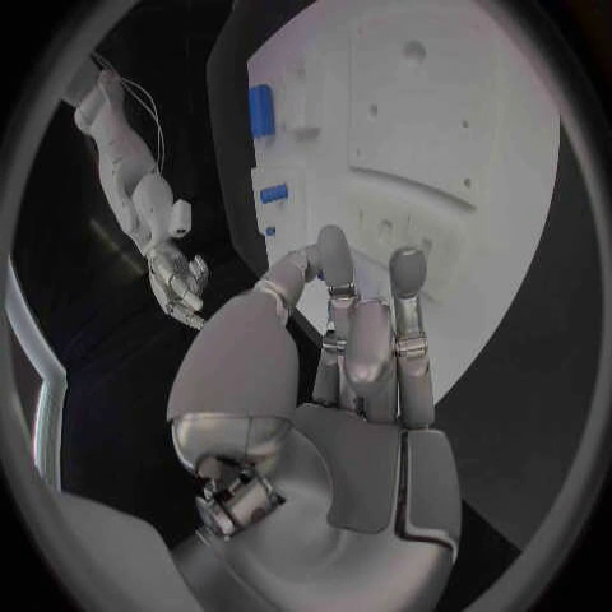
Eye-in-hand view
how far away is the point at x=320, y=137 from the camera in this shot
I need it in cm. It's about 14.3 cm away.
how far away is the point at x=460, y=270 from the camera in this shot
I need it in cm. It's about 9.9 cm away.
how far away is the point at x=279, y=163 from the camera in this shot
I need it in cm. It's about 19.8 cm away.
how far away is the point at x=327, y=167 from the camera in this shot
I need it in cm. It's about 15.3 cm away.
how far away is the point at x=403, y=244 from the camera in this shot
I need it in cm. It's about 12.4 cm away.
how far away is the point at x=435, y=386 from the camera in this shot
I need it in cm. It's about 14.7 cm away.
